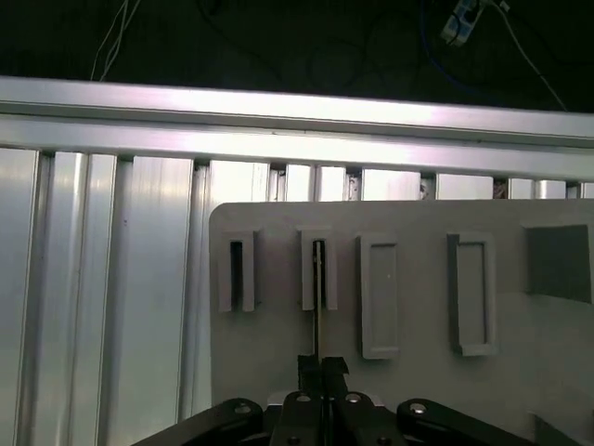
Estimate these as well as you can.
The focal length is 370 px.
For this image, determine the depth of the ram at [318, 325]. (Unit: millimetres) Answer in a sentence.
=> The distance from the camera to the ram at [318, 325] is 171 mm.
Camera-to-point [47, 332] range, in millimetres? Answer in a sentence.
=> The depth of point [47, 332] is 186 mm.
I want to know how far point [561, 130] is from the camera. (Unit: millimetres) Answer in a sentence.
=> Relative to the camera, point [561, 130] sits at a depth of 197 mm.
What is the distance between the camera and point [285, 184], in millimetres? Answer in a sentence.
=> The distance from the camera to point [285, 184] is 194 mm.
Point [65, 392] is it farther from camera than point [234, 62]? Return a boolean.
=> False
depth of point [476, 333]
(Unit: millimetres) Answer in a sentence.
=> Looking through the camera, point [476, 333] is about 176 mm away.
